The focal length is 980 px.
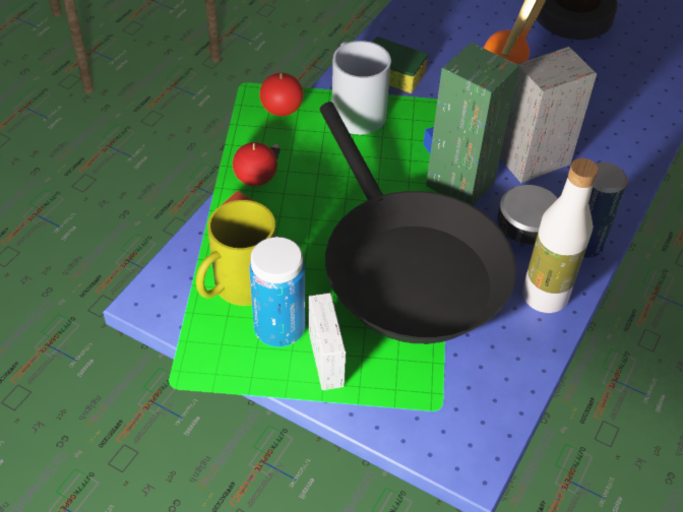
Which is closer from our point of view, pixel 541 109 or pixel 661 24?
pixel 541 109

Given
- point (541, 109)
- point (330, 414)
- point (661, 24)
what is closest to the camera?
point (330, 414)

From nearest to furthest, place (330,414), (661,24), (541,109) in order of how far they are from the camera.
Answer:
(330,414)
(541,109)
(661,24)

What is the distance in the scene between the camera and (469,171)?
4.254ft

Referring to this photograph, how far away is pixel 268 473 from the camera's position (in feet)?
6.854

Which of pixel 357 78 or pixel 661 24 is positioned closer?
pixel 357 78

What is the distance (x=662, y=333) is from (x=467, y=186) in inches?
48.21

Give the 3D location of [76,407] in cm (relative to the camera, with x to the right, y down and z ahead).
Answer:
(-58.1, 33.4, 218.0)

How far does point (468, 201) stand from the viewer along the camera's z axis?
4.386 ft

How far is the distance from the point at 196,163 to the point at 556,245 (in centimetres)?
167.2

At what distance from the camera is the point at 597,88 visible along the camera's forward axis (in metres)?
1.516

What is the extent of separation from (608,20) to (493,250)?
0.540m

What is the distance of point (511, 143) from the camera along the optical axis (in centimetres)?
136.7

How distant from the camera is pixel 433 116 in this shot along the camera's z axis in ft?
4.807

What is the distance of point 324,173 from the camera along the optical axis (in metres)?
1.384

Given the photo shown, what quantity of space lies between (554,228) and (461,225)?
0.191 metres

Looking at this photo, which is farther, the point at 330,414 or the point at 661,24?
the point at 661,24

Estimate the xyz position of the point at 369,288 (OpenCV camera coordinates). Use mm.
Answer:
(36, 41, 1251)

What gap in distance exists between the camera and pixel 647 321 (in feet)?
7.769

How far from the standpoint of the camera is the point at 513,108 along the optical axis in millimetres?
1330

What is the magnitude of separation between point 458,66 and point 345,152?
8.21 inches

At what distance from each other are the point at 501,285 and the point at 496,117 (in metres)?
0.215

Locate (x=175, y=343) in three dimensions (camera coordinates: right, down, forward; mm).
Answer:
(-201, 106, 1195)
